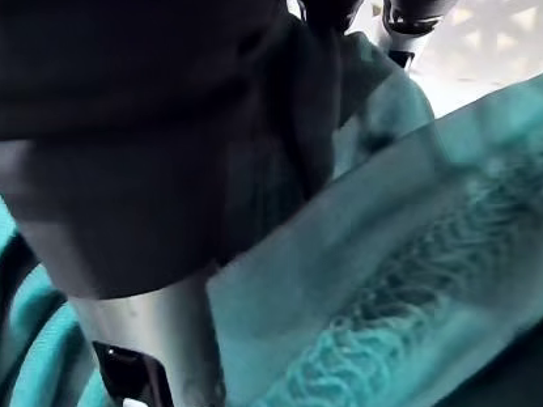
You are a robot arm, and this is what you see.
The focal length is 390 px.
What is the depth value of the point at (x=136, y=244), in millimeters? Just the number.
60

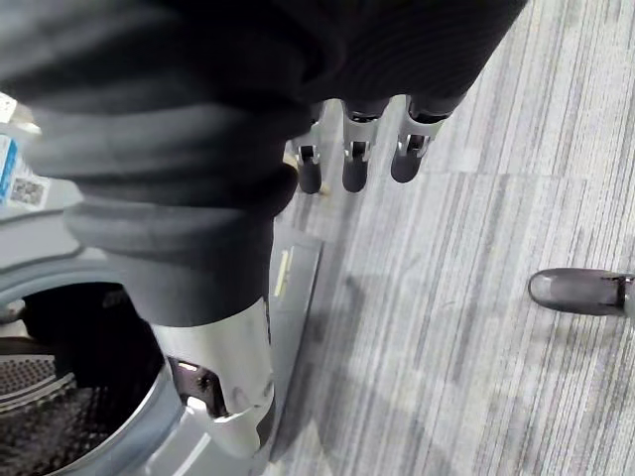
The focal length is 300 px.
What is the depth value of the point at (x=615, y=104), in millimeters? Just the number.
474

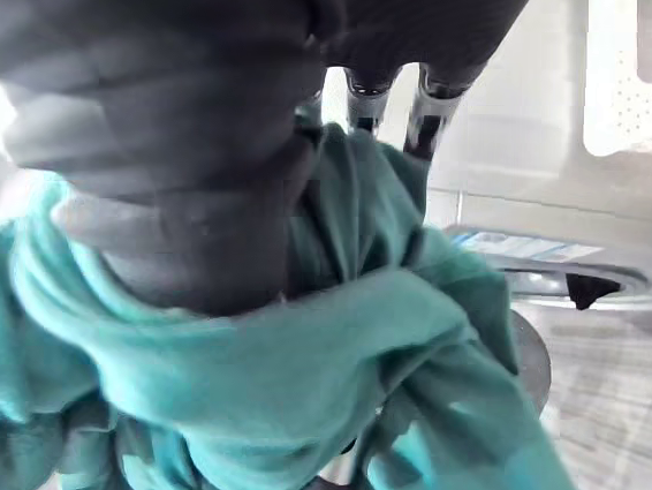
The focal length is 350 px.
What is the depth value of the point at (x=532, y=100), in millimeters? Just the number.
352

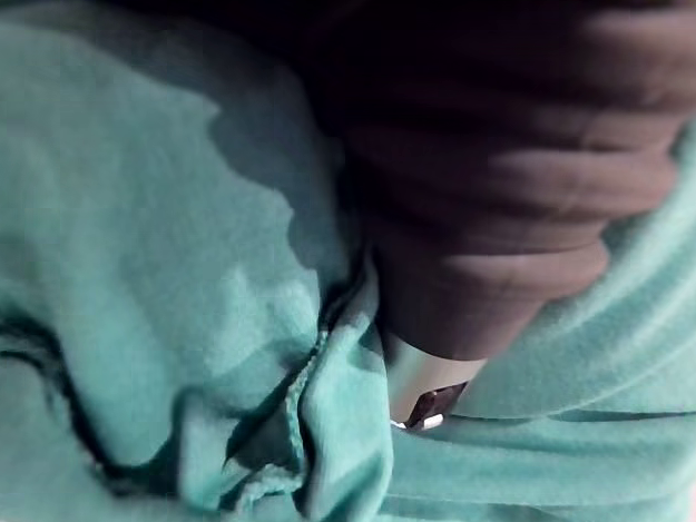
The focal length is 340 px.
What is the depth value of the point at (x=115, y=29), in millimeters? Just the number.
60

